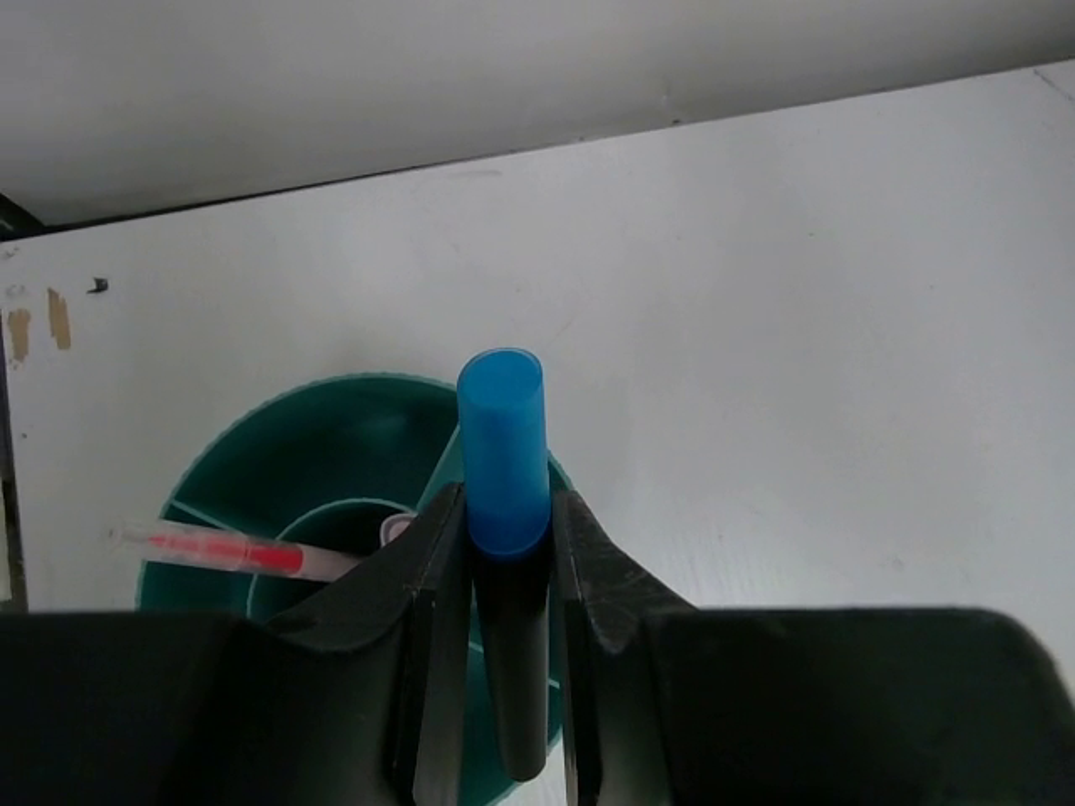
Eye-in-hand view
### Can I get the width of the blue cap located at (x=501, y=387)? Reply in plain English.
14 millimeters or so.

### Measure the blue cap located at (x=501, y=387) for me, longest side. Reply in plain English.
I'd say 36 millimeters.

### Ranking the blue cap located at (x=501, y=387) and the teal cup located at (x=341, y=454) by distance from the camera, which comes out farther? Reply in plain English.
The teal cup is more distant.

